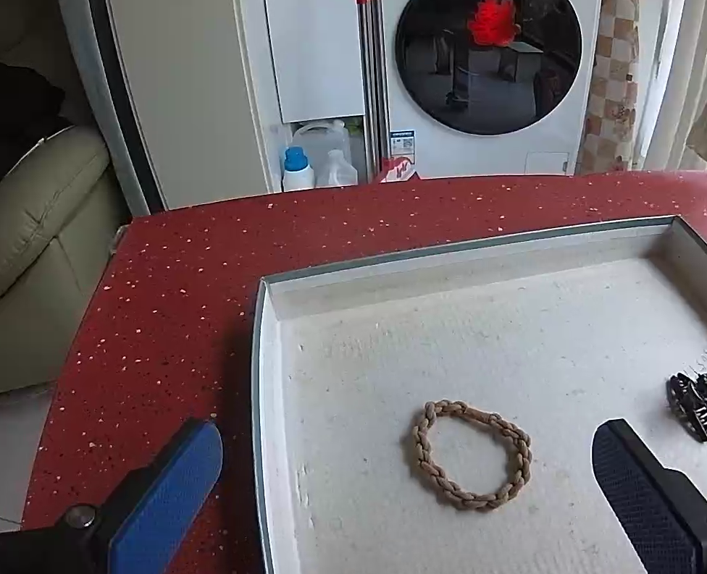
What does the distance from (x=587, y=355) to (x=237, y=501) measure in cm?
20.1

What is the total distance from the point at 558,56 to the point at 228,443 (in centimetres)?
118.8

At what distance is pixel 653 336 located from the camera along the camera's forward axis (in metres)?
0.23

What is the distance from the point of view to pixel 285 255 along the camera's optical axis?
32.6 cm

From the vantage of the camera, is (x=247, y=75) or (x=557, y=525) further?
(x=247, y=75)

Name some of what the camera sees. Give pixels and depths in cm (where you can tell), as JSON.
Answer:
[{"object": "shallow white tray", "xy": [285, 377], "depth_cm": 24.1}, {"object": "braided tan hair tie", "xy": [469, 455]}, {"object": "red speckled table", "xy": [169, 291], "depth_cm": 31.2}, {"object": "white washing machine", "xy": [489, 38], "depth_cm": 95.4}]

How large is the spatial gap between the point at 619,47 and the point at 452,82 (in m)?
0.53

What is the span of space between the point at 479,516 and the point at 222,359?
0.17 m

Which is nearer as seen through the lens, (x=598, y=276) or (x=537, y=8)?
(x=598, y=276)

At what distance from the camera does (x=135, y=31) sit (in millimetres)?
682

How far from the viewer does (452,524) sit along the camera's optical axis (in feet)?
0.56

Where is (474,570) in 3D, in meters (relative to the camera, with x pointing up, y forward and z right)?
(-0.118, 0.154, 0.047)

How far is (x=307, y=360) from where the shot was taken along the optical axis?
248 millimetres

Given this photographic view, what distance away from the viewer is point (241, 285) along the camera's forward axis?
0.31 metres

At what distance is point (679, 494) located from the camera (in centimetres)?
6.4

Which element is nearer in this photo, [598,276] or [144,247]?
[598,276]

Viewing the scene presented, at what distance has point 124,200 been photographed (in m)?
1.02

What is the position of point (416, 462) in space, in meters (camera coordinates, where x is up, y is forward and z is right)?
(-0.082, 0.196, 0.028)
